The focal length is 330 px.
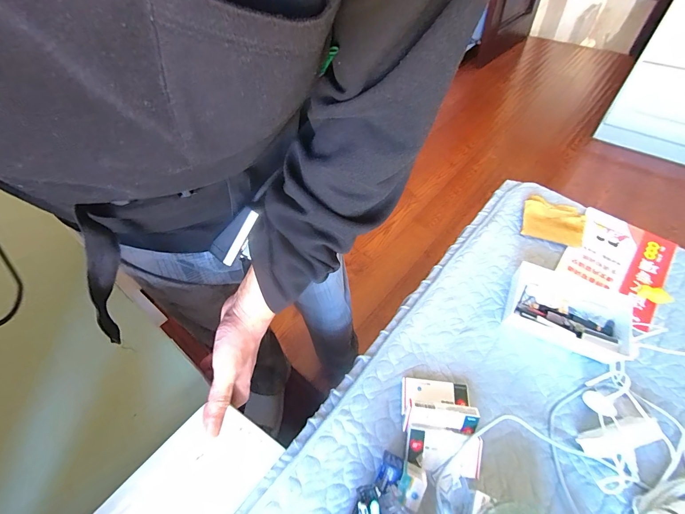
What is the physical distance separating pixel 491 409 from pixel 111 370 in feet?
2.115

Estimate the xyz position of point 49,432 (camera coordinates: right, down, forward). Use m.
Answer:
(-0.353, 0.212, 0.395)

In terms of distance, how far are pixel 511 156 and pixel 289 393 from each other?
5.106ft

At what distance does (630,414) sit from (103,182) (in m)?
0.835

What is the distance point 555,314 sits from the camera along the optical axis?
0.710m

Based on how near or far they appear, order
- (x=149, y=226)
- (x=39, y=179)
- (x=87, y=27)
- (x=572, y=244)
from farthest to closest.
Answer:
1. (x=572, y=244)
2. (x=149, y=226)
3. (x=39, y=179)
4. (x=87, y=27)

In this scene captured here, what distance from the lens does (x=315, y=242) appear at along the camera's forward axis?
0.319 m

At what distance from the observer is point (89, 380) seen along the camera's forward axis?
436 millimetres

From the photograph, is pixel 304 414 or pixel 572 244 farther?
pixel 304 414

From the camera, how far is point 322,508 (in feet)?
1.778

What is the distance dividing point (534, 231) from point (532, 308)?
0.726 feet

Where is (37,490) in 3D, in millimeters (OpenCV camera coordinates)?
(-331, 252, 355)

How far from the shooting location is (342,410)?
2.007ft

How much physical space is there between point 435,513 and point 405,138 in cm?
59.7

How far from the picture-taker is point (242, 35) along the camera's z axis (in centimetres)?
14.9

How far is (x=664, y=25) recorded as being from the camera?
4.874 ft

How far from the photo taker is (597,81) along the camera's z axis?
1940 mm

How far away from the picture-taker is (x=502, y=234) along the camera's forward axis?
2.815ft

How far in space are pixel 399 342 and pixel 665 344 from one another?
54.2cm

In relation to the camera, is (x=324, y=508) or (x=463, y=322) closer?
(x=324, y=508)

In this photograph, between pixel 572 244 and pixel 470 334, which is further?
pixel 572 244

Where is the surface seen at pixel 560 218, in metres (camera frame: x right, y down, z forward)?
(0.566, -0.101, 0.850)

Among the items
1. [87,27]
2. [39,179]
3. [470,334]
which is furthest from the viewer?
[470,334]
